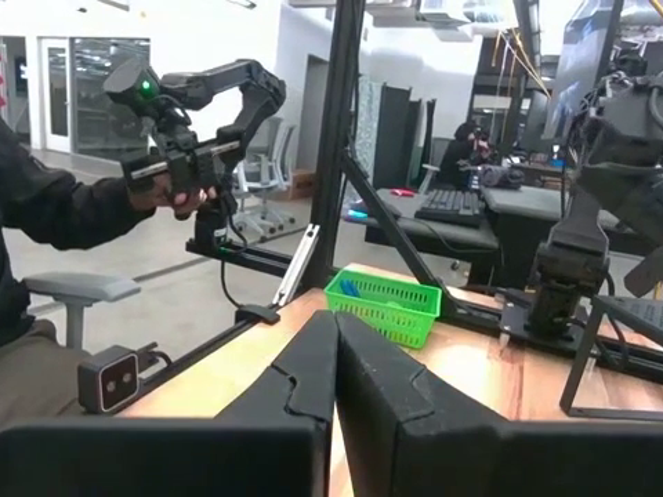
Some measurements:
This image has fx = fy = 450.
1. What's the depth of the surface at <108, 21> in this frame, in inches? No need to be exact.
About 183in
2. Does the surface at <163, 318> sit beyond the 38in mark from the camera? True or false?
True
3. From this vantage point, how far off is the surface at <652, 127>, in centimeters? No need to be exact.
About 42cm
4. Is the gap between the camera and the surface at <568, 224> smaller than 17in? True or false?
False
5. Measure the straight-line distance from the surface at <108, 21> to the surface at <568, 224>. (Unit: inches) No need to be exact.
About 214in
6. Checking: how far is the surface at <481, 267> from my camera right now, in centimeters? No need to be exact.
About 104cm
